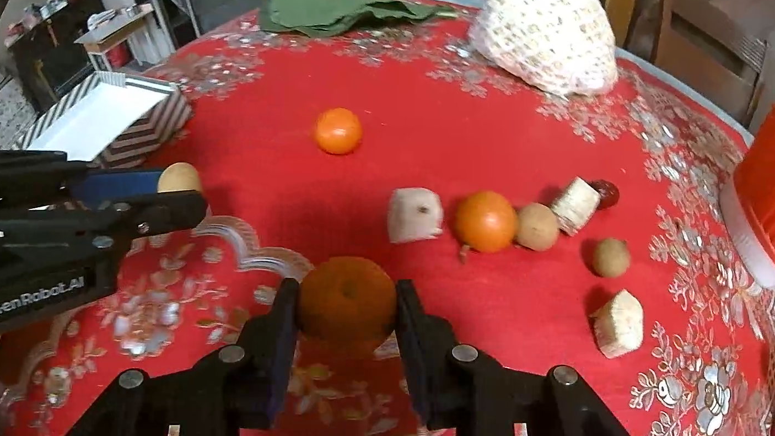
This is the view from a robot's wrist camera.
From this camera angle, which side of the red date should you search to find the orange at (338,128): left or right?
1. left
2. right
1. left
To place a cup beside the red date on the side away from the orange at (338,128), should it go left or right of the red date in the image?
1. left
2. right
2. right
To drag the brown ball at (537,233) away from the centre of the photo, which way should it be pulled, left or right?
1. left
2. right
2. right
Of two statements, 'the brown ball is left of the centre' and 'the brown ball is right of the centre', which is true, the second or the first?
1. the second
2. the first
1. the second
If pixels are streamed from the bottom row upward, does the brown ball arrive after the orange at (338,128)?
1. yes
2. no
2. no
